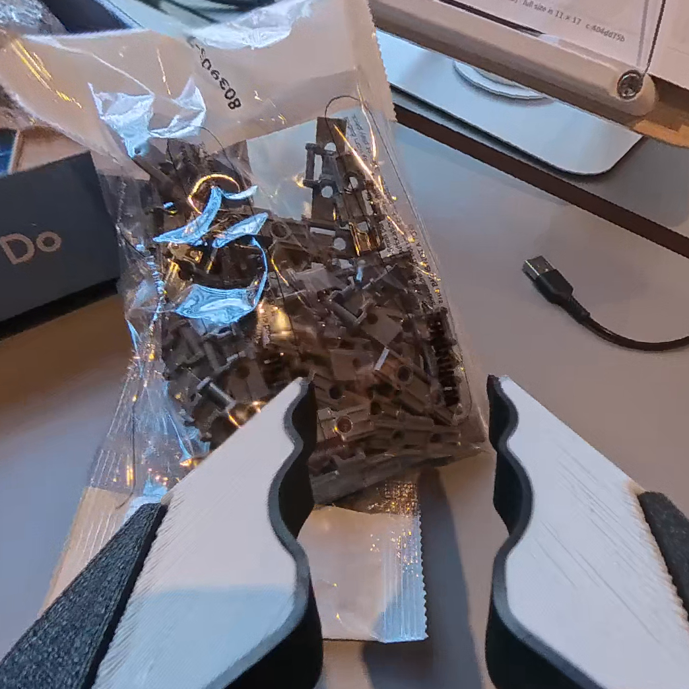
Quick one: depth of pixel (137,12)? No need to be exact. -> 18 in
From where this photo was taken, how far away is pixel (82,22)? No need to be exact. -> 13 in
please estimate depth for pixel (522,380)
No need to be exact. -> 9 in
